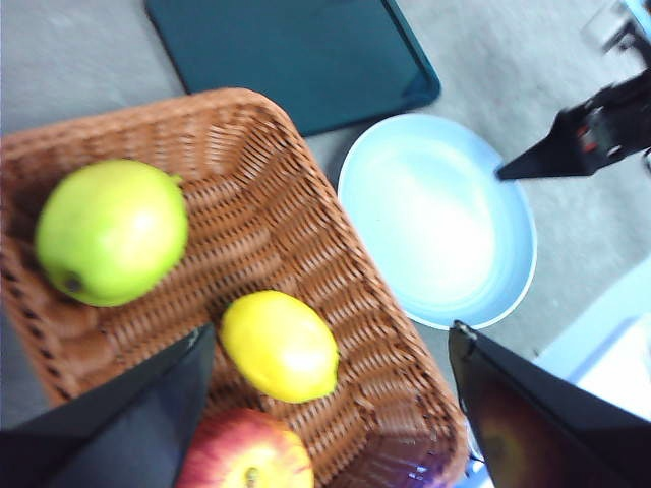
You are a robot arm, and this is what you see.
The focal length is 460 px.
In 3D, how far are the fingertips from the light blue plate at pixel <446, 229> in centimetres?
33 centimetres.
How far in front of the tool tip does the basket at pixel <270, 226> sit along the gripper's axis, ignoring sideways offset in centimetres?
22 centimetres.
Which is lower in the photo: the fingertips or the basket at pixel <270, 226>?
The fingertips.
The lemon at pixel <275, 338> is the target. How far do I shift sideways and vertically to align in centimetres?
Left by 3 centimetres, down by 7 centimetres.
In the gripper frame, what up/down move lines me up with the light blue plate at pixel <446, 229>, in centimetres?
Down by 7 centimetres.
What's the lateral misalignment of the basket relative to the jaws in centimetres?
Left by 5 centimetres.
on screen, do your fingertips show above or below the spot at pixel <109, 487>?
Above.
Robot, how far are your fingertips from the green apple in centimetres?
15 centimetres.
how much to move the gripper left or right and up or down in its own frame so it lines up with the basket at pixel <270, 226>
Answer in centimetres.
Left by 5 centimetres, down by 4 centimetres.
